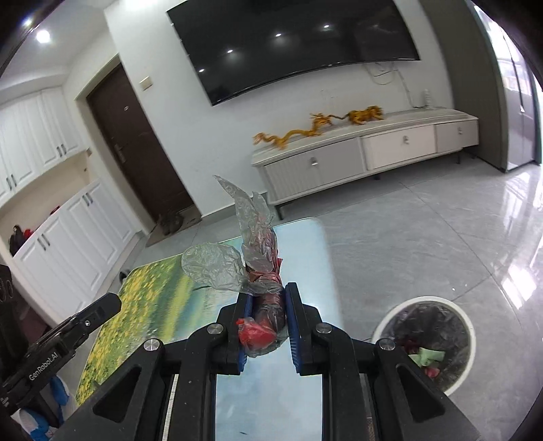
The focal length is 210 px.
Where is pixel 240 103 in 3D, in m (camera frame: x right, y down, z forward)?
(-0.176, -0.848, 1.135)

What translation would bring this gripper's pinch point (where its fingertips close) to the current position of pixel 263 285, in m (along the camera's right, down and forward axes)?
(-0.003, -0.011, -0.021)

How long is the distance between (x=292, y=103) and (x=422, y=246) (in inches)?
43.50

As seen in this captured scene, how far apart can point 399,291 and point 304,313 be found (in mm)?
748

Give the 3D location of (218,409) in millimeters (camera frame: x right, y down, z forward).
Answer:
(-59, 205, 179)

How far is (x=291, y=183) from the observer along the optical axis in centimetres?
116.4

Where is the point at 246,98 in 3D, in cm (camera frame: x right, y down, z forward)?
(-13.6, -87.8, 111.5)

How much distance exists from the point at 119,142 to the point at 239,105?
164.2 centimetres

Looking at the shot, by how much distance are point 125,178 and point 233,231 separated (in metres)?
1.66

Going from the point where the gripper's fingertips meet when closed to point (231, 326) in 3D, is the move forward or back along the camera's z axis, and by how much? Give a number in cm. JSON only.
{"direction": "back", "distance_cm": 4.9}

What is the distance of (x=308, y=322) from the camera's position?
82 millimetres

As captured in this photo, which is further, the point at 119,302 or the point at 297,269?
the point at 297,269

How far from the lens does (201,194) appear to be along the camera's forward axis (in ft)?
5.04

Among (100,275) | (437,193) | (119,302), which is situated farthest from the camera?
(100,275)

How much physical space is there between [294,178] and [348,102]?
2.240 ft

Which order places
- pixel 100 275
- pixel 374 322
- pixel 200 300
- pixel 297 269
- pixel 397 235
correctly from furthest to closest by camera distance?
pixel 100 275 > pixel 397 235 > pixel 374 322 > pixel 200 300 > pixel 297 269

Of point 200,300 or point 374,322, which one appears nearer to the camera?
point 200,300

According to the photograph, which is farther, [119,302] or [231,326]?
[119,302]

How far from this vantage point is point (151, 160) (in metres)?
1.92

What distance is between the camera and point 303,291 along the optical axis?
0.917 ft

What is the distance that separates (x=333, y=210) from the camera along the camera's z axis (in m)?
1.18

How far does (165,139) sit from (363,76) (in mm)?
1453

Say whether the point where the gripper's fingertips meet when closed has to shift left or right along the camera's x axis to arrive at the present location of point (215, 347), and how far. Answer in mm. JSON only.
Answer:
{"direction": "left", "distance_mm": 21}

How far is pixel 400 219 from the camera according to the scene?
35.76 inches

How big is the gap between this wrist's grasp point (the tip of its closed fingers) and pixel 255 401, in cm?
15.6

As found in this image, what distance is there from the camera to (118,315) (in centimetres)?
39.9

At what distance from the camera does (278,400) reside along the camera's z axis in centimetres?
17.3
